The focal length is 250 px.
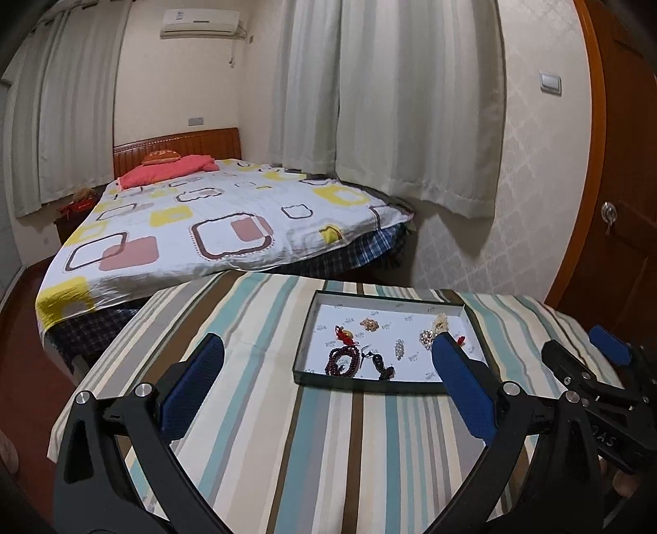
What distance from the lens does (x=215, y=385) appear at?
33.1cm

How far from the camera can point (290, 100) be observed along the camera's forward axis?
135.7 cm

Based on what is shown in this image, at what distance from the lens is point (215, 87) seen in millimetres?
2005

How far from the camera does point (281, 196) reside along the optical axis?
1.079m

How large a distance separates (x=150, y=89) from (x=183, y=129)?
0.622 m

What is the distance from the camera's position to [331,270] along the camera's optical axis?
0.980 meters

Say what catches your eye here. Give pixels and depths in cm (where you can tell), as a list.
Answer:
- dark red bead bracelet (343, 362)
- red knot charm (345, 335): 44.5 cm
- striped table (255, 410): 30.4 cm
- bed (197, 229): 74.2 cm

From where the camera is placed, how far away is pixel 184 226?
746 millimetres

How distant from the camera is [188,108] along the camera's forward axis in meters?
1.940

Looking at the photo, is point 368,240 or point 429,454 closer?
point 429,454

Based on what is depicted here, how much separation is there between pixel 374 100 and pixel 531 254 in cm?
91.7

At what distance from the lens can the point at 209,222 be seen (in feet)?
2.601

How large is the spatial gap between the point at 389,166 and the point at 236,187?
2.665 ft

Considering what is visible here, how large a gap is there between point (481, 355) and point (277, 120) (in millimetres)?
1808

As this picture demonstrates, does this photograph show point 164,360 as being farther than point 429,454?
Yes

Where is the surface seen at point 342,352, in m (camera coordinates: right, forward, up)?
(0.022, 0.413, -0.148)

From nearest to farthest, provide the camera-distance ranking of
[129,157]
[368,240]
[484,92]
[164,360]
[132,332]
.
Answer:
[164,360], [132,332], [484,92], [368,240], [129,157]

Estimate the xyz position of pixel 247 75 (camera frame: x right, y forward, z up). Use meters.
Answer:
(-0.853, 1.995, 1.971)
